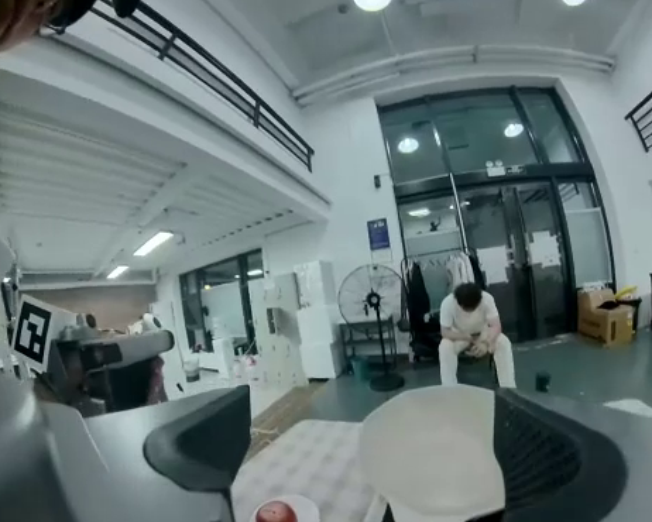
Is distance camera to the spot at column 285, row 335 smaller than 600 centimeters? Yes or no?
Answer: Yes
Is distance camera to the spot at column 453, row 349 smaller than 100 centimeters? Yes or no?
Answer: No
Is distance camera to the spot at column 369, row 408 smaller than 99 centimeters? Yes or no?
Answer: No
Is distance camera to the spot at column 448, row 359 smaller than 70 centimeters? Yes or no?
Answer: No
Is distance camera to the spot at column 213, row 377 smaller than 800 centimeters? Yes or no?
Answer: Yes
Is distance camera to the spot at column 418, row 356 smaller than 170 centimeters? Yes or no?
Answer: No
